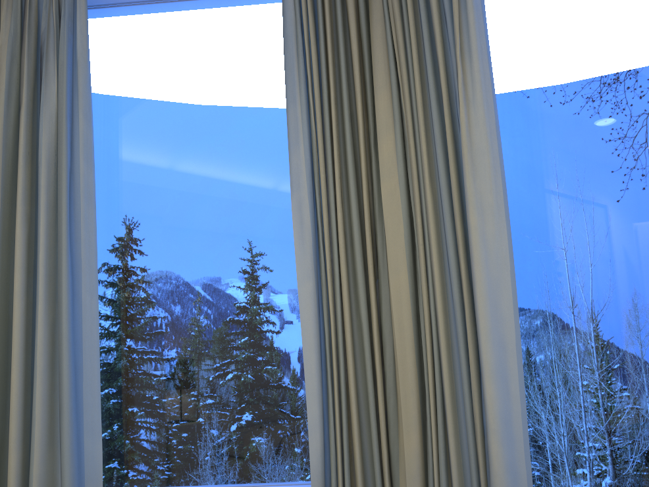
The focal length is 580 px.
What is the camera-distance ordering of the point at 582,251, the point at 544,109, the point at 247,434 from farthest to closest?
the point at 247,434 > the point at 544,109 > the point at 582,251

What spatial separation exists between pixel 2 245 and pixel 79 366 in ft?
1.28

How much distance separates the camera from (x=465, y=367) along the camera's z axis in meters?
1.32

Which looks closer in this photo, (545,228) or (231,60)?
(545,228)

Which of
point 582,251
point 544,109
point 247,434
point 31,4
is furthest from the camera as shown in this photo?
point 31,4

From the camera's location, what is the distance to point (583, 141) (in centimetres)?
128

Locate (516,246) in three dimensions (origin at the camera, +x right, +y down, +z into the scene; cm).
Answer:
(45, 1, 138)

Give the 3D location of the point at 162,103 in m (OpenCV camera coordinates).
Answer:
(-0.49, -0.42, 1.77)

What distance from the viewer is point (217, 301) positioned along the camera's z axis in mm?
1649

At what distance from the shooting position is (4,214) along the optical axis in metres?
1.58

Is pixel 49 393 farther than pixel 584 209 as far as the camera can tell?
Yes

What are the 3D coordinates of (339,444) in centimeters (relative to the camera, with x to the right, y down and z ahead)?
(4, 50, 143)

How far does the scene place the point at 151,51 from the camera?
5.91ft

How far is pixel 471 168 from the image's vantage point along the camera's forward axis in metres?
1.33

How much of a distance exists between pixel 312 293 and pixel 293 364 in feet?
0.77

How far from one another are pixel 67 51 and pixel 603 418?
64.6 inches

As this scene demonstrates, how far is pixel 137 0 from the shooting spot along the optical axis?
1829 millimetres

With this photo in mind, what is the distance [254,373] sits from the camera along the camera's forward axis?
5.27 ft

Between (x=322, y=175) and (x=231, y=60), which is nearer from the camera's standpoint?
(x=322, y=175)

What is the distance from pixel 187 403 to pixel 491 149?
1.04 m

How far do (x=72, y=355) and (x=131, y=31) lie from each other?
1.00 metres

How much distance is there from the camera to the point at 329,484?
145 centimetres

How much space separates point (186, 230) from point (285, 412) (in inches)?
23.4
